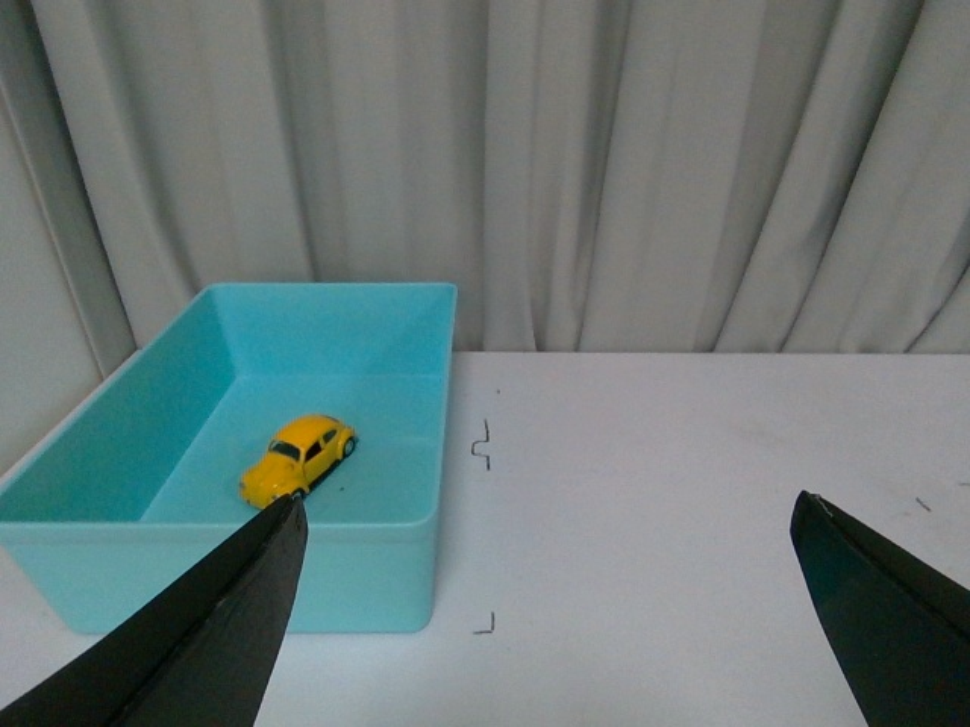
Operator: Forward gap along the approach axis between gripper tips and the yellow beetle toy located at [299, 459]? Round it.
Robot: 10 in
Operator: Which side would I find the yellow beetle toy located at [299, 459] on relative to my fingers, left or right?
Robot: Left
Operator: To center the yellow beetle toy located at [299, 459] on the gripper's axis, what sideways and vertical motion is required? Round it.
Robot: Left by 6 in / down by 8 in
